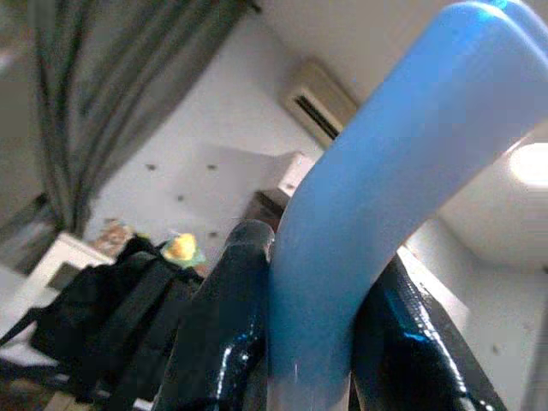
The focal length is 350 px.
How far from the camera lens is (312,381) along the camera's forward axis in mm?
74

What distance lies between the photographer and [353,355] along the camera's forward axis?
0.073 m

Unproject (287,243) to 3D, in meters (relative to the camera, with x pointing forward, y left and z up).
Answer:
(0.069, -0.003, -0.008)

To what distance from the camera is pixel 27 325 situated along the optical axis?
2.041ft

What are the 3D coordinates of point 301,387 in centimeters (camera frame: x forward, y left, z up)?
(7.4, -0.6, -4.0)

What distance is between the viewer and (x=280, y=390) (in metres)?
0.075

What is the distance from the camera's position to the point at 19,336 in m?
0.613

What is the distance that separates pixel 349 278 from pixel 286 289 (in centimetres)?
1.3

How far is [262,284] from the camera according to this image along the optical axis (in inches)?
2.77

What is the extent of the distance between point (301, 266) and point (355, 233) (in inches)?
0.49

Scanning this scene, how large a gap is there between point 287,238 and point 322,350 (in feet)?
0.080

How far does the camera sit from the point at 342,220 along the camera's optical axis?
62mm

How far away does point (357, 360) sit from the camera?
7.0cm

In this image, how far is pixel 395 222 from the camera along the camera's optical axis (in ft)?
0.201

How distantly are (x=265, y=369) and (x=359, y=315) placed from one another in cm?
2.2

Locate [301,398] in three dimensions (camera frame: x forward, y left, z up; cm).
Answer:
(7.6, -0.6, -4.3)
